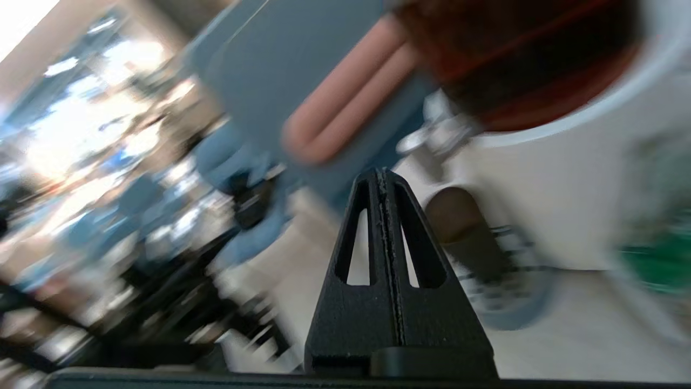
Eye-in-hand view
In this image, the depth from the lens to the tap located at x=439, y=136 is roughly 32 cm.
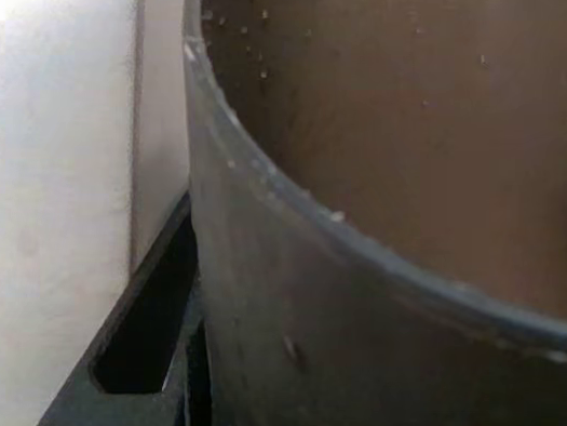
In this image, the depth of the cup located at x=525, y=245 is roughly 13 cm.
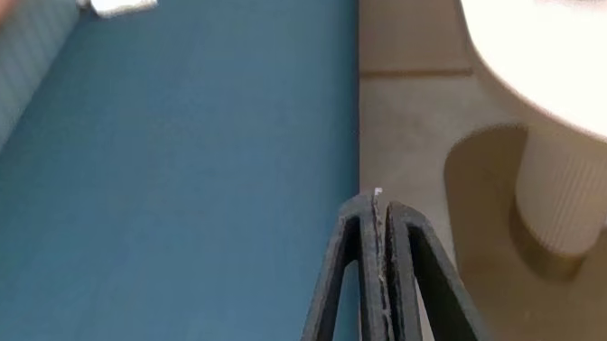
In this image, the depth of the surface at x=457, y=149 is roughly 146 cm.
